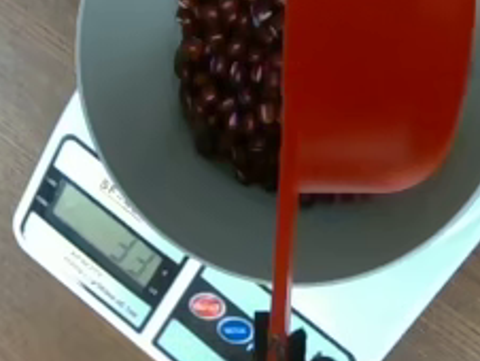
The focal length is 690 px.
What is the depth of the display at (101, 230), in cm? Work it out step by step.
Real size ≈ 5.0 cm
Edges: (58, 195), (154, 273)
Apparent size = √((154 − 58)² + (273 − 195)²) = 124 px
Depth = focal length × real size ÷ apparent size = 690 × 5.0 ÷ 124 = 27.8 cm
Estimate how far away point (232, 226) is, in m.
0.203
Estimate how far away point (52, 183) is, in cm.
27.8
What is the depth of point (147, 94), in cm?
20.9
